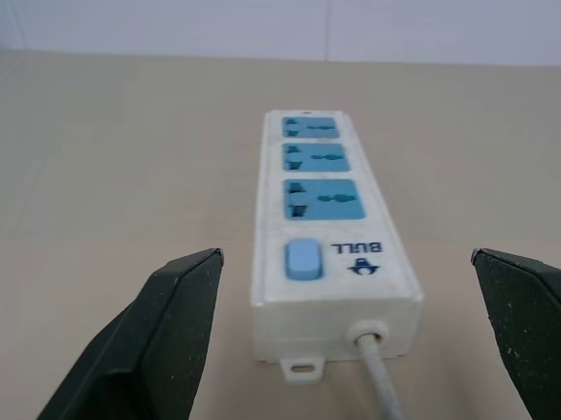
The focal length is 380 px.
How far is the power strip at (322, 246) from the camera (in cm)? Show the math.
Actual span ≈ 5.5 cm
Edge pixels: (254, 246), (402, 246)
Apparent span = 402 − 254 = 148 px
Depth = focal length × actual span / apparent span = 380 × 5.5 / 148 = 14.1 cm
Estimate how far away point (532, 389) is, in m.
0.076
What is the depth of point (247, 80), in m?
0.400
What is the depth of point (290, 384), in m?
0.135
